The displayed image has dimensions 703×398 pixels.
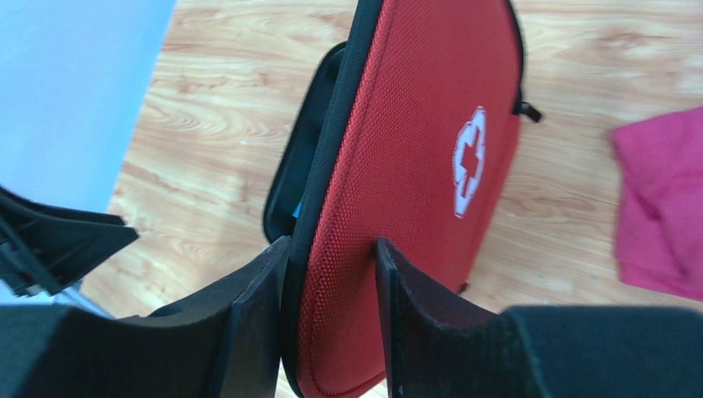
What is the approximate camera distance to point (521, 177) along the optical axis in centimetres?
38.2

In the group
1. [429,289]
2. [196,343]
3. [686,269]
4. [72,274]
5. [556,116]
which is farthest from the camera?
[556,116]

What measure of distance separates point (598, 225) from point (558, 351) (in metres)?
0.388

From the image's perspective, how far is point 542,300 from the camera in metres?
0.355

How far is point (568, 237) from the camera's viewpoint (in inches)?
13.95

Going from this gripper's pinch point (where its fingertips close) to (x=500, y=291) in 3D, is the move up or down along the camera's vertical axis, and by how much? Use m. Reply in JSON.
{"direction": "down", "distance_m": 0.080}

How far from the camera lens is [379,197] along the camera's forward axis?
0.455 feet

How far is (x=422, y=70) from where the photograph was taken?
0.148 m

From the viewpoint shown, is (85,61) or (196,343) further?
(85,61)

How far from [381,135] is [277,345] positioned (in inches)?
3.17

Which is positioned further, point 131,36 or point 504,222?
point 131,36

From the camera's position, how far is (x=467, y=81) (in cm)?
19.5

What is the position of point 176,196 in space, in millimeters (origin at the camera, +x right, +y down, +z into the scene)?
(-292, 0, 605)

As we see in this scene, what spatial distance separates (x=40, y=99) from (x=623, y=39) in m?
0.837

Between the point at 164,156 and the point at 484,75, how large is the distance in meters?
0.588

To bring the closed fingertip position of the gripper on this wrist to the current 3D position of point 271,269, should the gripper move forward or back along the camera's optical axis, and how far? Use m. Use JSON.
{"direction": "back", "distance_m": 0.045}

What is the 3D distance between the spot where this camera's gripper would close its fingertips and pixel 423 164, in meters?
0.055

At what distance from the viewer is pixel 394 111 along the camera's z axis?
0.136 m

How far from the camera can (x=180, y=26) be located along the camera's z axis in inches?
26.77

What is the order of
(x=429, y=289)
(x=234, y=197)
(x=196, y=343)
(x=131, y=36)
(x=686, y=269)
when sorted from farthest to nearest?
1. (x=131, y=36)
2. (x=234, y=197)
3. (x=686, y=269)
4. (x=429, y=289)
5. (x=196, y=343)

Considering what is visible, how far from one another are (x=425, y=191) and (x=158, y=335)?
142 mm

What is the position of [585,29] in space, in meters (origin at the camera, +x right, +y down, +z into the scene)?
(0.255, -0.180, 0.378)

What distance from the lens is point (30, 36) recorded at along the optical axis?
56.8 centimetres

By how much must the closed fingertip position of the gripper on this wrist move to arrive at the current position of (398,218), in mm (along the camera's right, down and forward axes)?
(28, -10, 6)

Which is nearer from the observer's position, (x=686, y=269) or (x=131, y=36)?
(x=686, y=269)

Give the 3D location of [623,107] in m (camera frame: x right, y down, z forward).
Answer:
(0.275, -0.089, 0.352)

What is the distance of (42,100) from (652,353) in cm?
80.9
